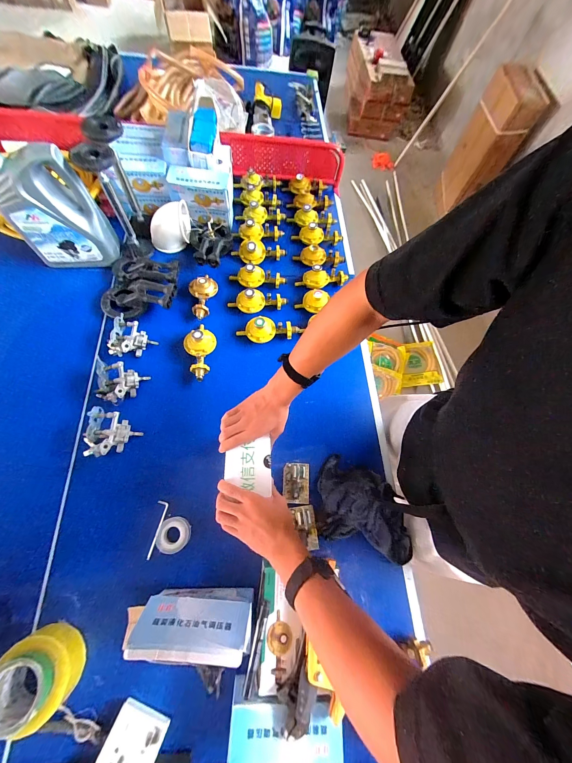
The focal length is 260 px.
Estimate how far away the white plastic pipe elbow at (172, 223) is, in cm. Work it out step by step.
Edges: (170, 201), (170, 254)
Real size: about 16.2 cm
Size in pixels = 254 - 201 = 53 px
Distance from the camera = focal length * real size / size in pixels = 260 * 16.2 / 53 = 79.5 cm
